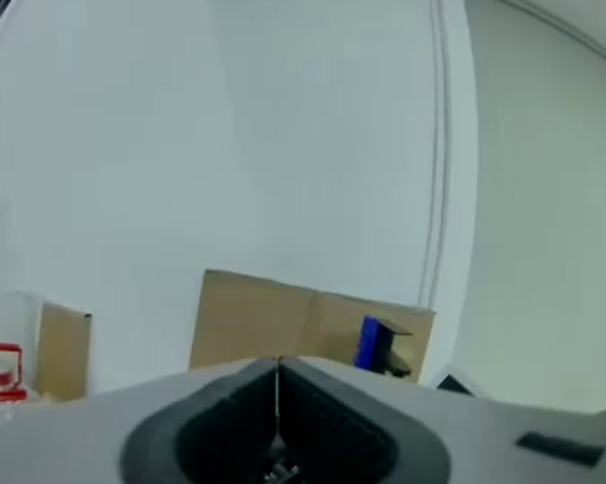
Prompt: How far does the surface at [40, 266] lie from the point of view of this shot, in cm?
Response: Somewhere near 66.0 centimetres.

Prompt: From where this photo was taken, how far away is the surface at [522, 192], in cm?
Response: It's roughly 87.2 centimetres from the lens.

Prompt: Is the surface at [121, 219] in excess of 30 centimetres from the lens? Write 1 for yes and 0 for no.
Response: 1

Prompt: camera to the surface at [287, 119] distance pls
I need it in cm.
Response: Depth: 71.1 centimetres.

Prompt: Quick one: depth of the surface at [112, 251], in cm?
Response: About 67.5 centimetres.

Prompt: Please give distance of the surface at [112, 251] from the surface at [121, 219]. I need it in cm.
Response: They're about 9.9 centimetres apart.

